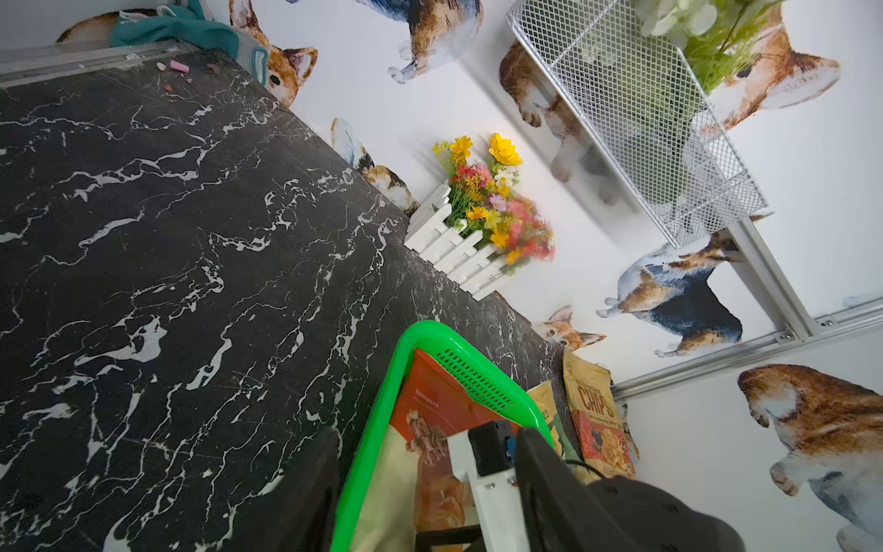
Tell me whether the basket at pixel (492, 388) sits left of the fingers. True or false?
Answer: false
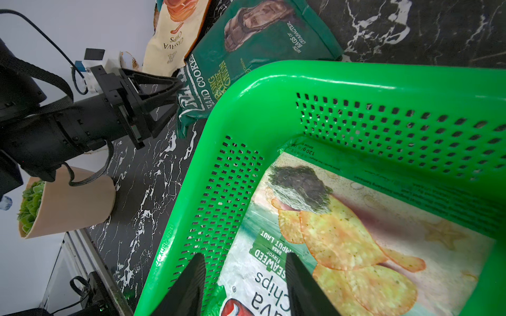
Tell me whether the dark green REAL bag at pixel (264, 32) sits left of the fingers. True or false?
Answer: false
